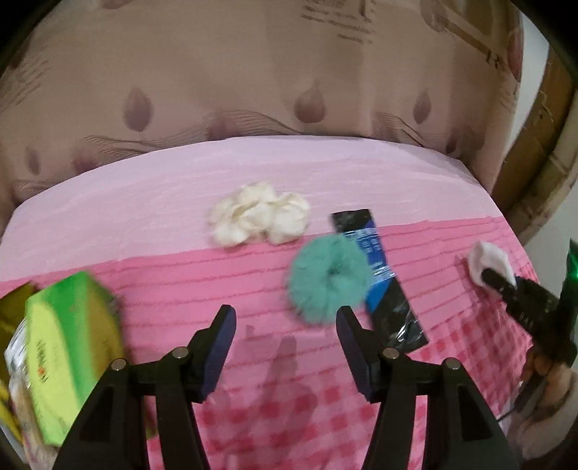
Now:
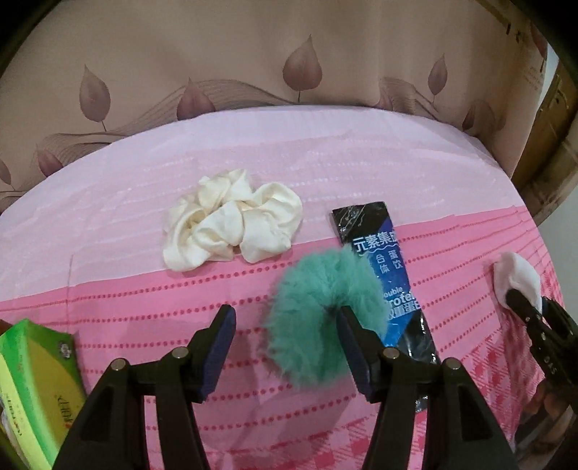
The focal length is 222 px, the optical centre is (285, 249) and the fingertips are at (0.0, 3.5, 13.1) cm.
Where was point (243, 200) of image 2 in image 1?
[271, 202]
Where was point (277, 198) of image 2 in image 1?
[294, 203]
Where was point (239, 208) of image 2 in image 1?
[269, 206]
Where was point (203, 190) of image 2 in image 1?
[242, 193]
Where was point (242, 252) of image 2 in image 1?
[269, 237]
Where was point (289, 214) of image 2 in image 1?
[302, 214]
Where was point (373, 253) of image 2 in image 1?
[360, 241]
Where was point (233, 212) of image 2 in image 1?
[265, 209]
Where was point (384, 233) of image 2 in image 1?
[369, 228]
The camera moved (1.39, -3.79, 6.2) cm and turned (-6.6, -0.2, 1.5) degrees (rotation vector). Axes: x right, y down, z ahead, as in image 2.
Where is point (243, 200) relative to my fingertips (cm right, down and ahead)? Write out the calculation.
Same point in image 1: (271, 202)
Lens distortion: small
Without the rotation = (271, 202) rotated by (6.6, 0.2, -1.5) degrees = (270, 175)
Parallax in x = 270 - 243 = 27 px
Pixels from centre = 270 - 285 = -15 px
Depth = (focal length × move right - pixels from centre × move ahead) / parallax = (222 × 1.39 - (-15) × 6.2) / 27 = (308.58 - (-93)) / 27 = 401.58 / 27 = 14.9 cm
Right of the camera = (x - centre x) × depth / focal length = (243 - 285) × 14.9 / 222 = -2.8 cm
Down from the camera = (y - centre y) × depth / focal length = (200 - 249) × 14.9 / 222 = -3.3 cm
Offset = (right, down, depth) - fingertips = (-2.8, -3.3, 14.9) - (0.0, 3.5, 13.1) = (-2.8, -6.8, 1.8) cm
Between the fingers? no
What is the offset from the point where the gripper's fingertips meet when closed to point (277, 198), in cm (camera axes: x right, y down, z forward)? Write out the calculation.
Same point in image 1: (294, 203)
Lens distortion: small
Without the rotation = (294, 203) rotated by (6.6, 0.2, -1.5) degrees = (293, 175)
Parallax in y = 175 - 198 = -23 px
Pixels from centre = 175 - 249 = -74 px
Depth = (focal length × move down - pixels from centre × move ahead) / parallax = (222 × (-3.79) - (-74) × 6.2) / (-23) = (-841.38 - (-458.8)) / (-23) = -382.58 / (-23) = 16.6 cm
Right of the camera = (x - centre x) × depth / focal length = (277 - 285) × 16.6 / 222 = -0.6 cm
Down from the camera = (y - centre y) × depth / focal length = (198 - 249) × 16.6 / 222 = -3.8 cm
Offset = (right, down, depth) - fingertips = (-0.6, -3.8, 16.6) - (0.0, 3.5, 13.1) = (-0.6, -7.3, 3.5) cm
Between the fingers? no
